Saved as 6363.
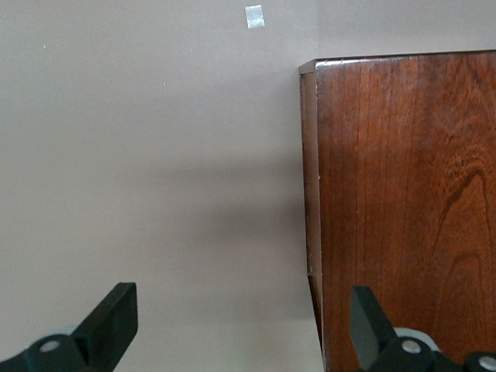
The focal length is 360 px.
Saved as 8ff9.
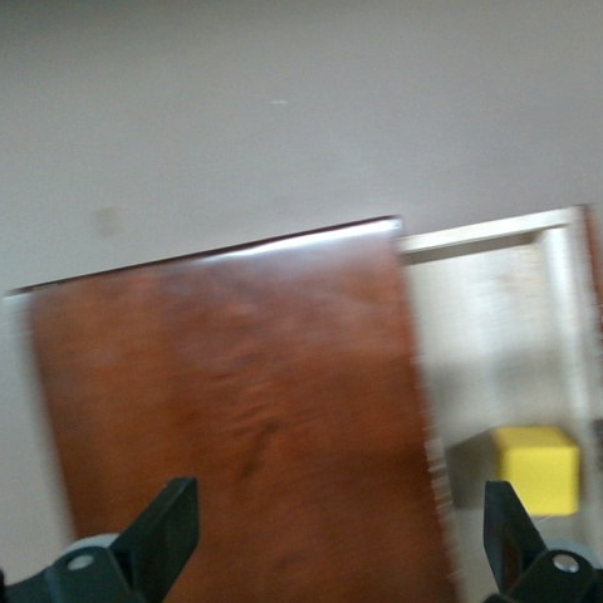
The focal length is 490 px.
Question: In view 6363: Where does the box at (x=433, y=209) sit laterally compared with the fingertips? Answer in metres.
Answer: right by 0.177 m

